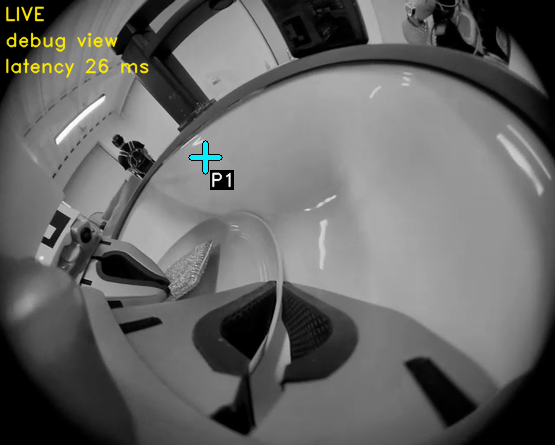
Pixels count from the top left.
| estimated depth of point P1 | 14.2 centimeters |
